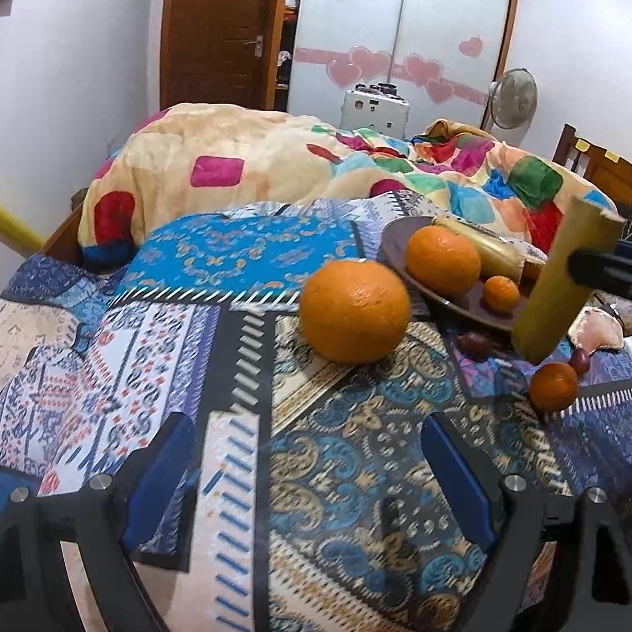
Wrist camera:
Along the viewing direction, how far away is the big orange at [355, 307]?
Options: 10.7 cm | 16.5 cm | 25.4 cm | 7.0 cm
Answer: 16.5 cm
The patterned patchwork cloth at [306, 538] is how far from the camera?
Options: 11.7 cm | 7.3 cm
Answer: 11.7 cm
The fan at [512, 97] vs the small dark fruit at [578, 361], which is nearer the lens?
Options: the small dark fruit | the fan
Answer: the small dark fruit
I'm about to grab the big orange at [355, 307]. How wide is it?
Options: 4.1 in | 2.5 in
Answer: 2.5 in
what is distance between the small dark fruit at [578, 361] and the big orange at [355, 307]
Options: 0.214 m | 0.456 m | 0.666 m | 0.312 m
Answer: 0.214 m
